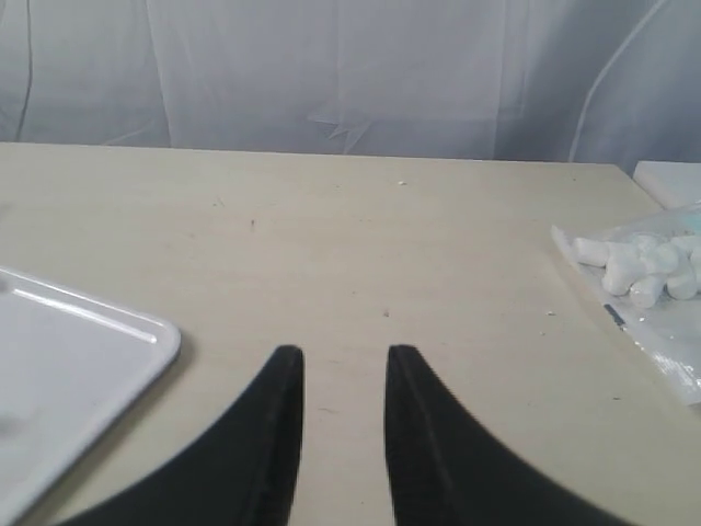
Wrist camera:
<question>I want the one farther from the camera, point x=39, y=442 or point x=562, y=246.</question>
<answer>Point x=562, y=246.</answer>
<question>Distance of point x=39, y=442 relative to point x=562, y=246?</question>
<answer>41.8 cm.</answer>
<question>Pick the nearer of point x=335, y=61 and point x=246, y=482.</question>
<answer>Point x=246, y=482.</answer>
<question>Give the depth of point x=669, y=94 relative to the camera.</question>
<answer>72.4 cm.</answer>
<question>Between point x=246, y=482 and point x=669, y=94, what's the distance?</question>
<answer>82.1 cm.</answer>
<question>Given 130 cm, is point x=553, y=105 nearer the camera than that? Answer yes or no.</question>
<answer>Yes.</answer>
